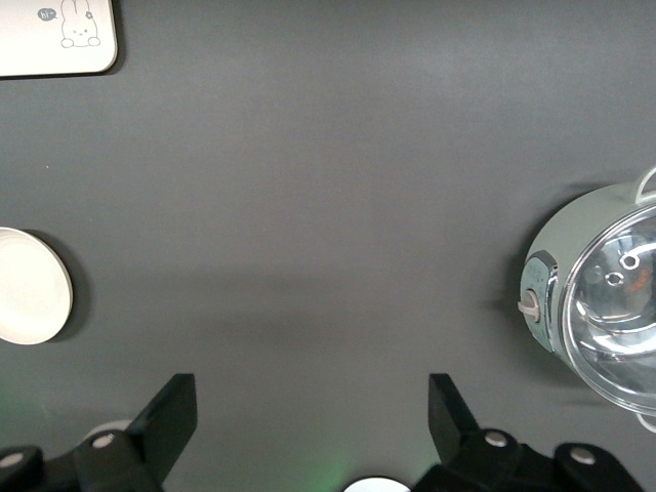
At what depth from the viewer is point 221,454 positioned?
68.5cm

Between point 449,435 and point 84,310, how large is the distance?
27.51 inches

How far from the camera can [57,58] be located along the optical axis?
1.838ft

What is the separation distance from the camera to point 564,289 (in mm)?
418

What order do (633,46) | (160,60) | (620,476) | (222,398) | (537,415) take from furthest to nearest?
(222,398), (537,415), (160,60), (633,46), (620,476)

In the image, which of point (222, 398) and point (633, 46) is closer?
point (633, 46)

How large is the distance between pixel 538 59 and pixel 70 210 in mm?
700

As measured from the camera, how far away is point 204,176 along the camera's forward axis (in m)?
0.576

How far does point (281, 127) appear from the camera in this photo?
54.5cm

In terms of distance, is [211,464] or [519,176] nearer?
[519,176]

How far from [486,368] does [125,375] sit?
1.936 feet

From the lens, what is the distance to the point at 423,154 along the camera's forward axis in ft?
1.734

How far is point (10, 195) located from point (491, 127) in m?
0.729

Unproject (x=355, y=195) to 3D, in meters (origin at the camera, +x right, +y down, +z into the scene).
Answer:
(0.034, -0.073, 0.553)

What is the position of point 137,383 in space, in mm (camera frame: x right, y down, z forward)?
(-330, 234, 674)

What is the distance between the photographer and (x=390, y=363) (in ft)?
1.982

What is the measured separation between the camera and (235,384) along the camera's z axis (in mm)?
649

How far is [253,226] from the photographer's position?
582 millimetres

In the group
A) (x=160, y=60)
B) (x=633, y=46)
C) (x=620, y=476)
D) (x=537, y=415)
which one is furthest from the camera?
(x=537, y=415)

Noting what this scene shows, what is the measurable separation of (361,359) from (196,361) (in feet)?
0.888

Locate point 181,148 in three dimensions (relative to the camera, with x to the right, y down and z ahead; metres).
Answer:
(-0.215, -0.144, 0.571)

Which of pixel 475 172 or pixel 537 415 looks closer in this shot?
pixel 475 172

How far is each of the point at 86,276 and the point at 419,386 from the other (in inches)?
22.04
